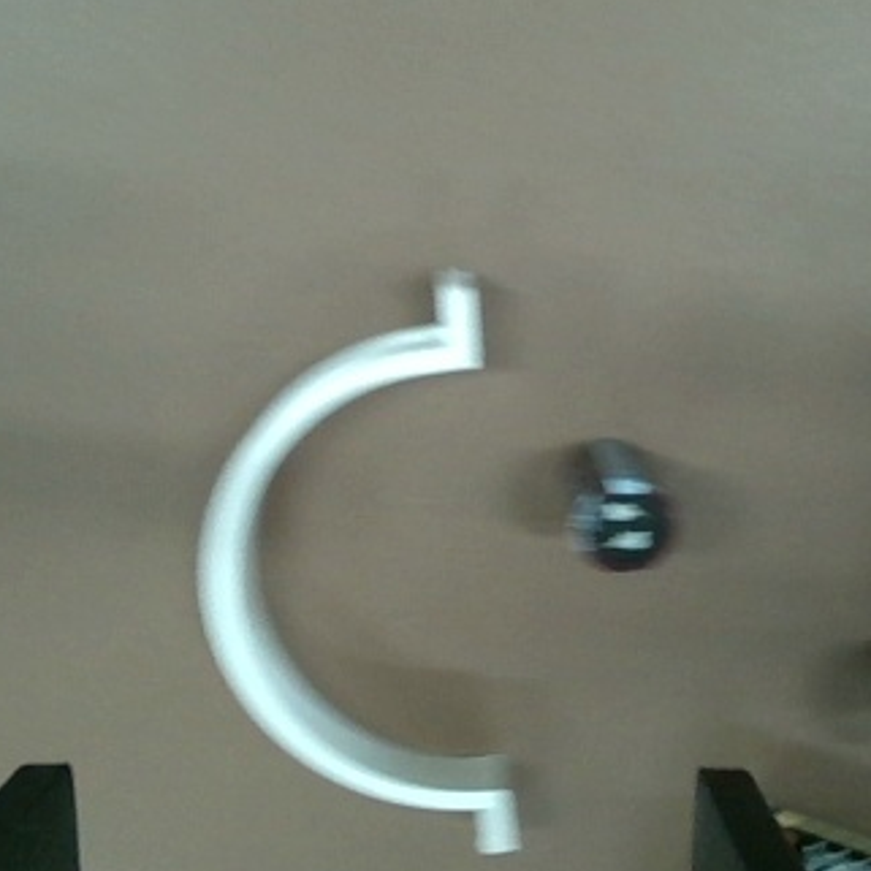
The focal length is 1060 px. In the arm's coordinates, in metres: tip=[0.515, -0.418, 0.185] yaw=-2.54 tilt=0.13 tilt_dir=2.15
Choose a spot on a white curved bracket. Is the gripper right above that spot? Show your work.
White curved bracket: at (264, 676)
Where the gripper would land: (420, 490)
Offset right in the image ≈ -0.053 m
Offset up in the image ≈ -0.057 m
Image right, in the arm's axes = (cos(yaw), sin(yaw)) = (cos(-2.54), sin(-2.54)) = (-0.824, -0.566)
Image up, in the arm's axes = (-sin(yaw), cos(yaw)) = (0.566, -0.824)
Move = offset right * image right + offset up * image up = -0.053 * (-0.824, -0.566) + (-0.057) * (0.566, -0.824) = (0.011, 0.077) m
New position = tip + move = (0.515, -0.418) + (0.011, 0.077) = (0.526, -0.341) m
Length of the move = sqrt(0.011^2 + 0.077^2) = 0.078 m
Lined up (within 0.02 m)? 0.078 >= 0.02, so no
